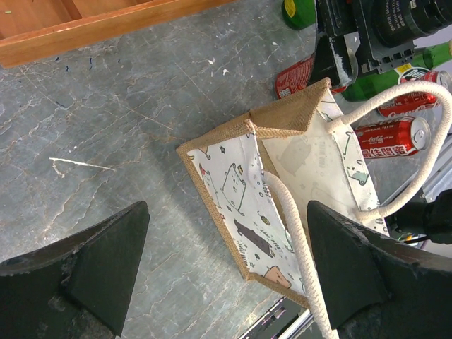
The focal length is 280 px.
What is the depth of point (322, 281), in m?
0.122
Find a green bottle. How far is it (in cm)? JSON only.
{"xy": [427, 58], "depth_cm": 40.0}
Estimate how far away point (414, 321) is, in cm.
6.4
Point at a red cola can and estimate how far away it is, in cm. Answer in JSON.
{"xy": [404, 135], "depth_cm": 42.4}
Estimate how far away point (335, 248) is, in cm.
10.7
